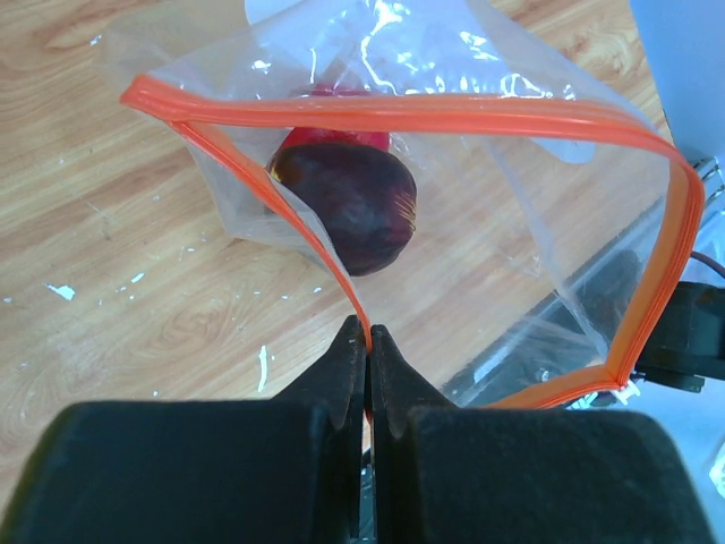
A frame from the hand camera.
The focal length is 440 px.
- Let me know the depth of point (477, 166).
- It's about 409 mm away.
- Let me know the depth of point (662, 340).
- It's about 358 mm away.
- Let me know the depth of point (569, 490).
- It's about 30 mm away.
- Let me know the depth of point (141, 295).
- It's about 292 mm away.
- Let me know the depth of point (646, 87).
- It's about 514 mm away.
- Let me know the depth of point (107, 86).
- It's about 280 mm away.
